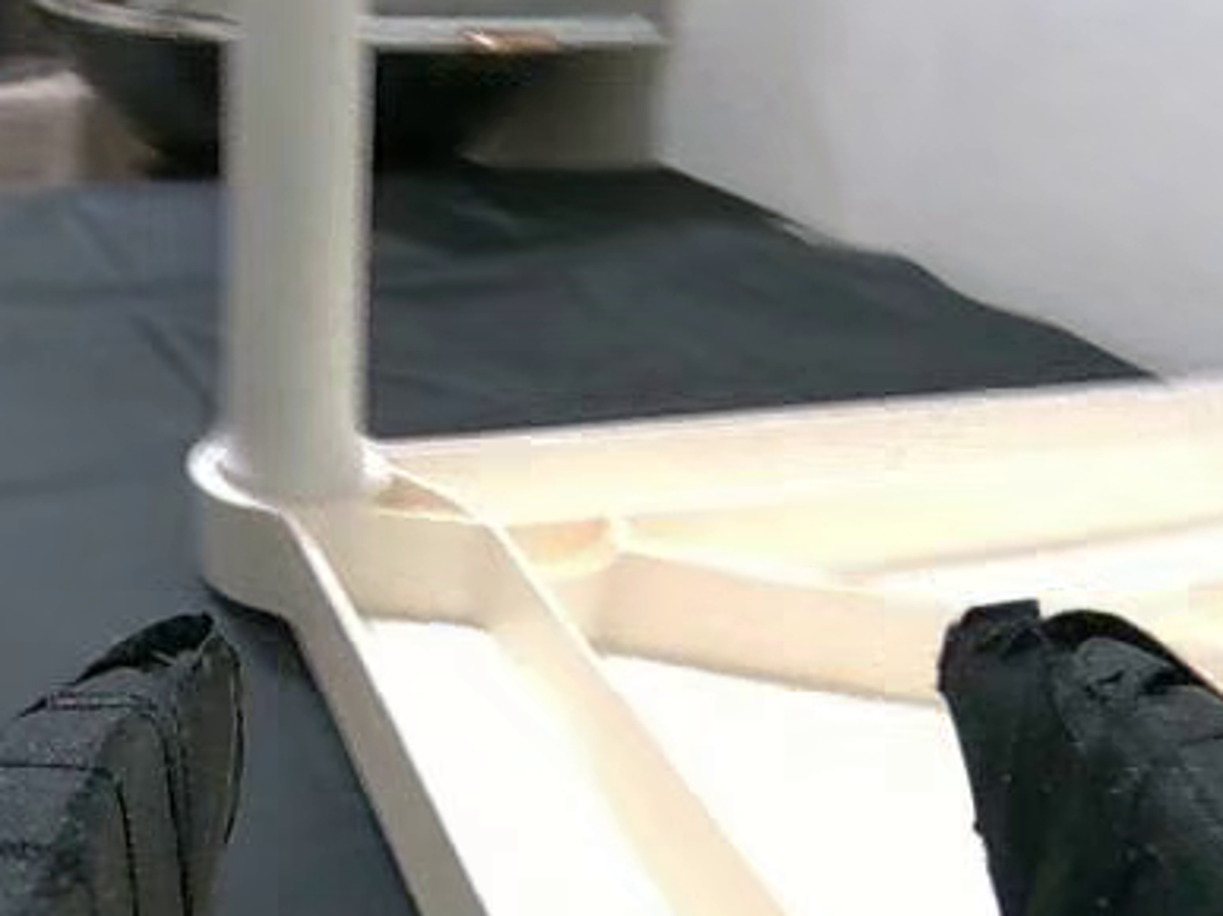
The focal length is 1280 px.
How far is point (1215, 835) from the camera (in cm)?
7.0
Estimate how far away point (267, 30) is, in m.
0.314
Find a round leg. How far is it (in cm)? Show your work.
Pixel: (298, 134)
Edges: (225, 137), (367, 140)
Span in pixels = √((367 - 225)² + (140 - 137)²) = 142 px
True span ≈ 3.7 cm
Depth = focal length · true span / span in pixels = 1280 · 3.7 / 142 = 33.4 cm
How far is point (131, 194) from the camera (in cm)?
73.5
